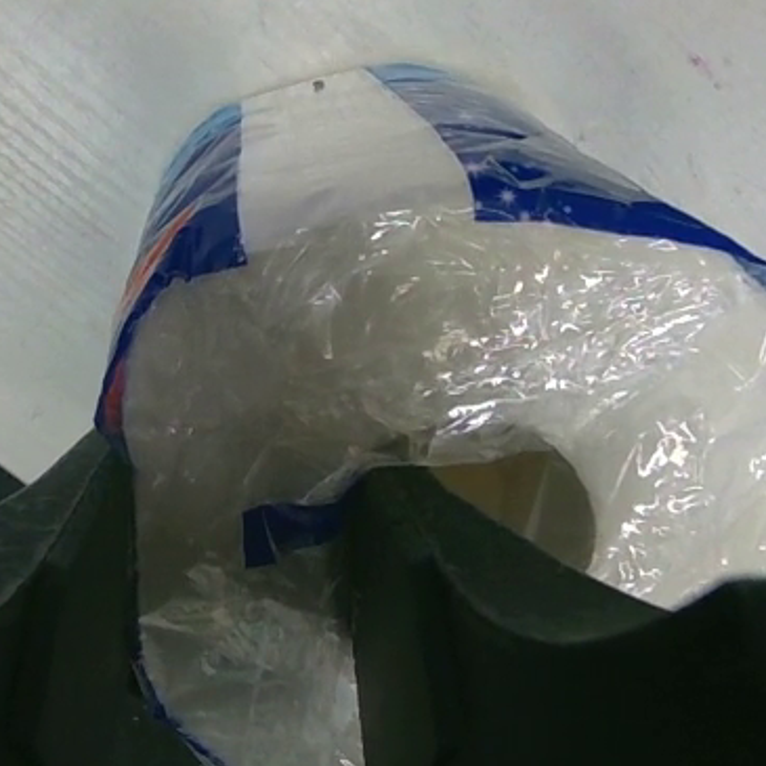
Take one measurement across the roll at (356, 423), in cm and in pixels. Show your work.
Real size ≈ 8.2 cm
Edge pixels: (137, 541), (717, 231)
Size in the image = √((717 − 137)² + (541 − 231)²) = 658 px
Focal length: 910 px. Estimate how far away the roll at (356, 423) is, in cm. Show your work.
Distance from the camera = focal length × real size / size in the image = 910 × 8.2 / 658 = 11.3 cm
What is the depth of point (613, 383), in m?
0.112
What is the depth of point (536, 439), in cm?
11.3
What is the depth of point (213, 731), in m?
0.127
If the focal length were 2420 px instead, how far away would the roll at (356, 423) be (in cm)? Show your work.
Distance from the camera = focal length × real size / size in the image = 2420 × 8.2 / 658 = 30.2 cm
